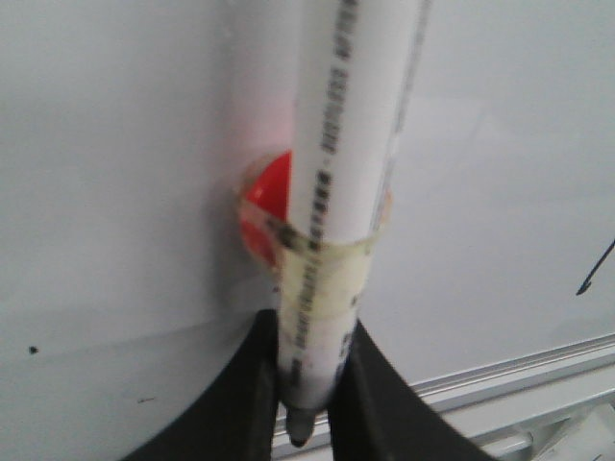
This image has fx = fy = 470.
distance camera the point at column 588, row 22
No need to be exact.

about 4 in

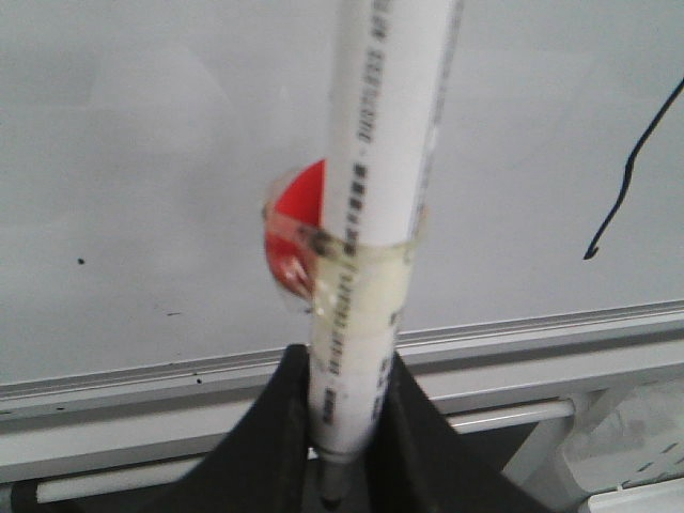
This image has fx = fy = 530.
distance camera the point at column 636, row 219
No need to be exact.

about 7 in

